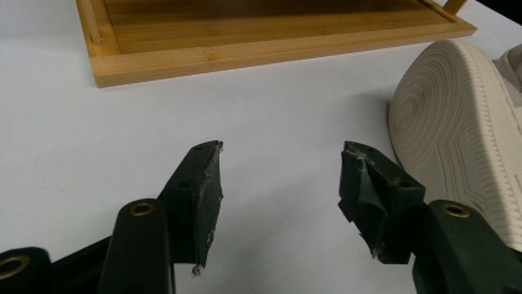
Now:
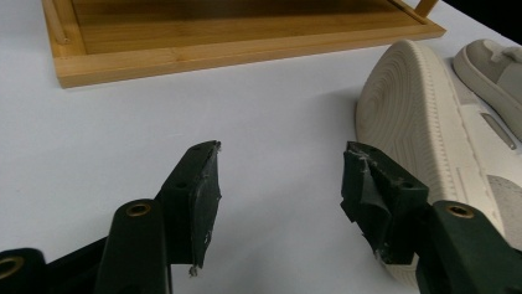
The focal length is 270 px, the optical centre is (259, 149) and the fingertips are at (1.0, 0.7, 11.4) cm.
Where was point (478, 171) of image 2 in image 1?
out of view
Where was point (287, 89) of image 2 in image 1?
[316, 90]
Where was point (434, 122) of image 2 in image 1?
[486, 125]
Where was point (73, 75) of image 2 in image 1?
[108, 74]
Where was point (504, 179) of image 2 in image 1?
out of view
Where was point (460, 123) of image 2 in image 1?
[515, 127]
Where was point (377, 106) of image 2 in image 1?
[415, 107]
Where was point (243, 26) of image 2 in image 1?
[270, 25]
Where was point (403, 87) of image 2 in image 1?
[448, 88]
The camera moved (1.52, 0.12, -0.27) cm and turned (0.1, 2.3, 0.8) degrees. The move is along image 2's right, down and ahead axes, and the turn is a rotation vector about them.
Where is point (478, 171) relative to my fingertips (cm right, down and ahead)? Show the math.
In image 1: out of view, so can't triangulate
Estimated depth ≈ 12.1 cm
Right of the camera = (x - centre x) · depth / focal length = (478 - 259) · 12.1 / 270 = 9.8 cm
Down from the camera = (y - centre y) · depth / focal length = (171 - 149) · 12.1 / 270 = 1.0 cm
Offset = (right, down, depth) - fingertips = (9.8, 1.0, 12.1) - (1.0, 0.7, 11.4) = (8.8, 0.3, 0.7) cm
Between the fingers? no
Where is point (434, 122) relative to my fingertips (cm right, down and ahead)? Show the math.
In image 1: (486, 125)
Lens distortion: small
Corrected for the turn = (486, 125) rotated by (-0.1, -2.3, -0.8) degrees = (468, 123)
Disparity in x = 468 - 434 = 34 px
Pixels from centre = 468 - 259 = 209 px
Depth = (focal length · move right - pixels from centre · move ahead) / disparity = (270 · 1.52 - 209 · (-0.27)) / 34 = (410.4 - (-56.43)) / 34 = 466.83 / 34 = 13.7 cm
Right of the camera = (x - centre x) · depth / focal length = (434 - 259) · 13.7 / 270 = 8.9 cm
Down from the camera = (y - centre y) · depth / focal length = (122 - 149) · 13.7 / 270 = -1.4 cm
Offset = (right, down, depth) - fingertips = (8.9, -1.4, 13.7) - (1.0, 0.7, 11.4) = (7.9, -2.1, 2.3) cm
Between the fingers? no
